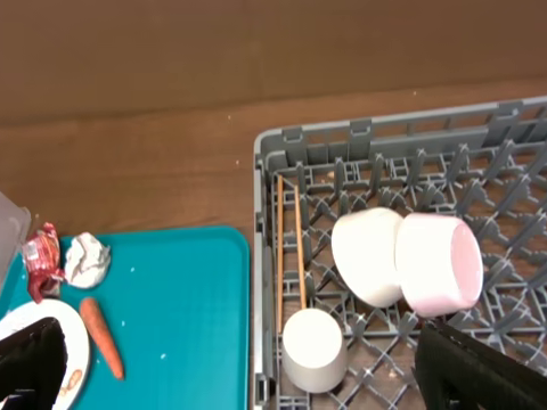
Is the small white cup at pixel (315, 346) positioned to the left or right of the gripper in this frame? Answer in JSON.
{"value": "right"}
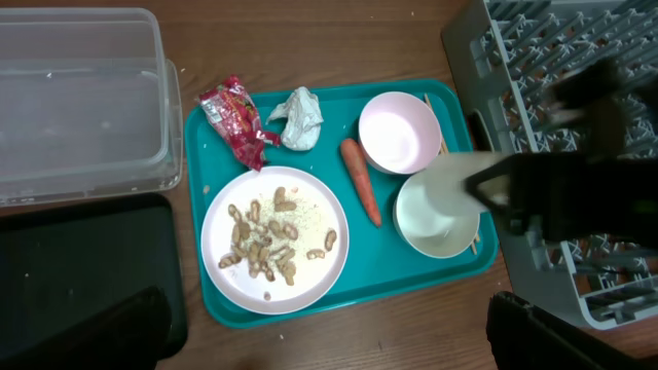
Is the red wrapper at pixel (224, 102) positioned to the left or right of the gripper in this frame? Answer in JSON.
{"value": "left"}
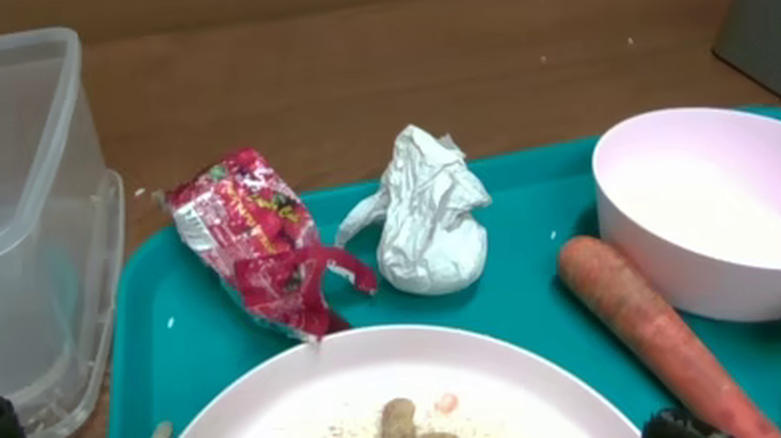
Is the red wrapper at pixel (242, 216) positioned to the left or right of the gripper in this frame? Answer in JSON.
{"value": "left"}
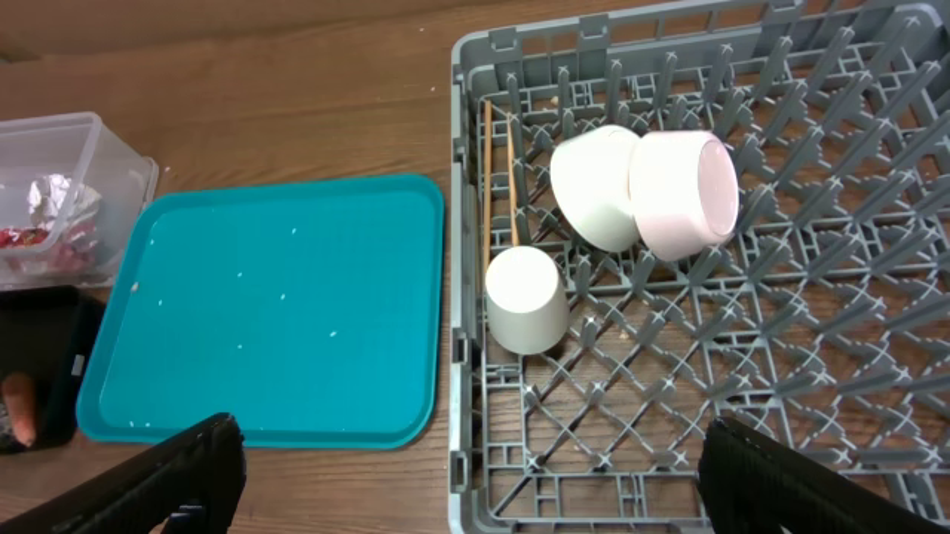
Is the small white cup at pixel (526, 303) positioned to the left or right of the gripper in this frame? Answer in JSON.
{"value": "right"}
